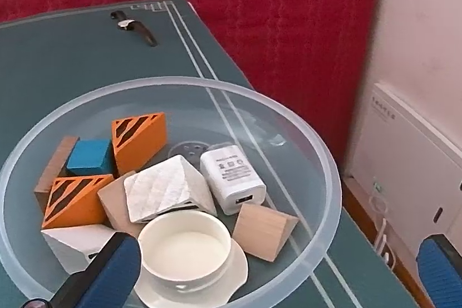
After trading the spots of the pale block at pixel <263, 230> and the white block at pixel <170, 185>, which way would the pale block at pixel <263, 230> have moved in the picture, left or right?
Left.
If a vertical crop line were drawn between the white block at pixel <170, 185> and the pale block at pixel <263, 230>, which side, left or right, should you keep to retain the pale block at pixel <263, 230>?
Right.
